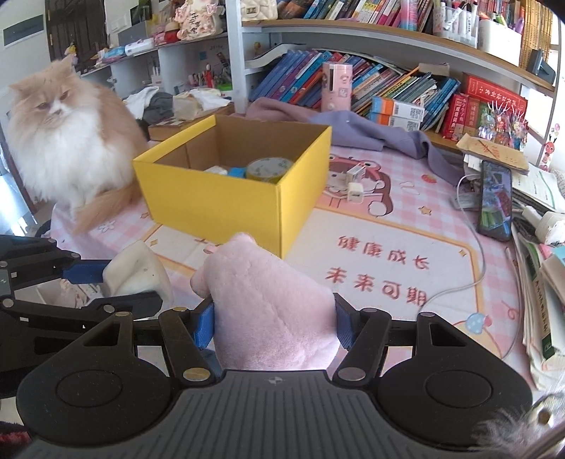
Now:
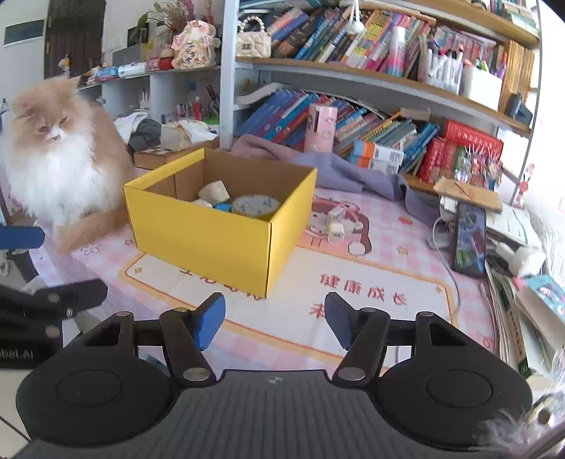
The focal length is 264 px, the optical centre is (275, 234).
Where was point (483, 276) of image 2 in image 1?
[509, 241]
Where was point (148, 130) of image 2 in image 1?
[161, 103]
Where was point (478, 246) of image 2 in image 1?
[504, 208]
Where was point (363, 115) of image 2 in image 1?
[380, 71]
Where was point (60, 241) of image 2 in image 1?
[78, 222]
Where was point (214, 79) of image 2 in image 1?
[224, 46]
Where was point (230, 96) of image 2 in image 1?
[240, 61]
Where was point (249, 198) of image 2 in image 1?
[264, 161]
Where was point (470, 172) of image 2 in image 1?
[494, 129]
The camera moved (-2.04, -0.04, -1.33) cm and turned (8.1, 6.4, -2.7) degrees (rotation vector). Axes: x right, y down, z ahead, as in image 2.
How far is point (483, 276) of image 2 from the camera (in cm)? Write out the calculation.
In image 1: (509, 241)
Lens distortion: too large to triangulate
Depth ≈ 40.1 cm
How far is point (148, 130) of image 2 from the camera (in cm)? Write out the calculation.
In image 1: (161, 103)
Lens distortion: too large to triangulate
Depth ≈ 84.5 cm
